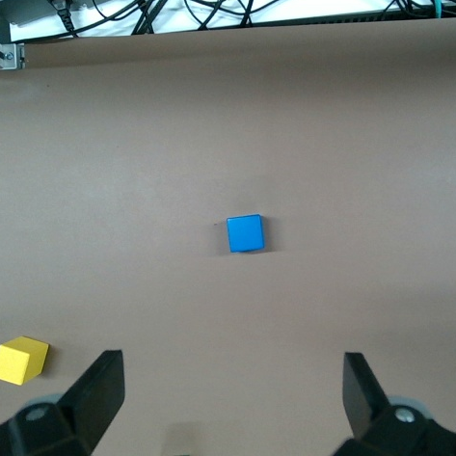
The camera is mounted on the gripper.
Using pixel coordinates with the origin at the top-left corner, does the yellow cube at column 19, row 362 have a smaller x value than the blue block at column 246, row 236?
yes
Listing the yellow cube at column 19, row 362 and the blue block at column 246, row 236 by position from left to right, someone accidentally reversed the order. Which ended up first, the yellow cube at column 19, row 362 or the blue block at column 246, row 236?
the blue block
